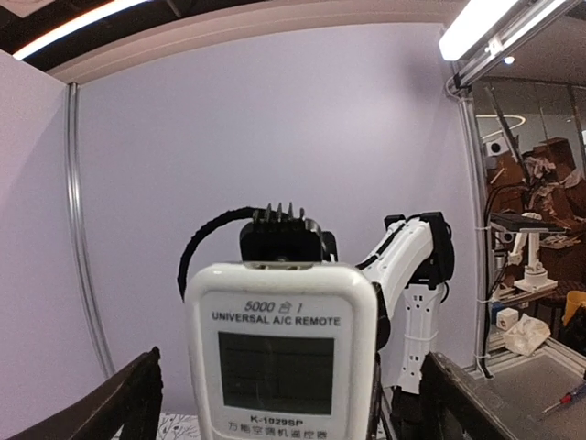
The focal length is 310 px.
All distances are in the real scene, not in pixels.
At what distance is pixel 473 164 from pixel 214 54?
0.687m

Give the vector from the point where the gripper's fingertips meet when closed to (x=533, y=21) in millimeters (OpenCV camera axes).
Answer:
(351, -332, 202)

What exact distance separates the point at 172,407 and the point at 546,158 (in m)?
4.576

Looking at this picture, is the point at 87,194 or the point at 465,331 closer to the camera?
the point at 465,331

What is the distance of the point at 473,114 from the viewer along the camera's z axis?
0.640 metres

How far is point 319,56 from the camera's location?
68.1 cm

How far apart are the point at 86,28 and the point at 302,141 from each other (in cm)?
268.0

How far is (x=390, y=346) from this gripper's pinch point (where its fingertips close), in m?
0.689

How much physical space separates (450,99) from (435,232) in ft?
1.419

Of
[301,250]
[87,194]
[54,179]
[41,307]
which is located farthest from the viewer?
[87,194]

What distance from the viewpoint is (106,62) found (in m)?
2.114

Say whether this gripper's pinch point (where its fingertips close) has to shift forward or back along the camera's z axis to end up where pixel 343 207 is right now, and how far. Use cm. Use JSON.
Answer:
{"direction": "forward", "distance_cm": 59.1}

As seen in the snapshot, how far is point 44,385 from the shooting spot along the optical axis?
48.1 cm

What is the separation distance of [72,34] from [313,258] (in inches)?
124.50

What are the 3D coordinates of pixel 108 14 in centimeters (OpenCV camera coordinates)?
(-126.1, -139.6, 160.4)

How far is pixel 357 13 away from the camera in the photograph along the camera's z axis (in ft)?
6.421

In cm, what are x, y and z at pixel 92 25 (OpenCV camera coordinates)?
(-171.5, -165.3, 199.2)

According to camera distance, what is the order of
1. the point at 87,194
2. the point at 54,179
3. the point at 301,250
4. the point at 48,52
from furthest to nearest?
1. the point at 48,52
2. the point at 87,194
3. the point at 54,179
4. the point at 301,250

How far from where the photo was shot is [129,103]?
710mm

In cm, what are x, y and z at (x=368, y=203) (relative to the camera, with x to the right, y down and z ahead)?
(17.4, -2.6, 68.1)

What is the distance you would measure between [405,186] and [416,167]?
0.174ft

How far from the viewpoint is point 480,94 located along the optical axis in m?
0.615

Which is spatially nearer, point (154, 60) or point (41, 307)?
point (41, 307)

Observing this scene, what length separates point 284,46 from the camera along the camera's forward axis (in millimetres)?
685

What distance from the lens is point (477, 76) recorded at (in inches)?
20.65

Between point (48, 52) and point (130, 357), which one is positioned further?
point (48, 52)

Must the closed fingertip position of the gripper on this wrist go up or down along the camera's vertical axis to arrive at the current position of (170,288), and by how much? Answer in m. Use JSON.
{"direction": "down", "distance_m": 0.125}
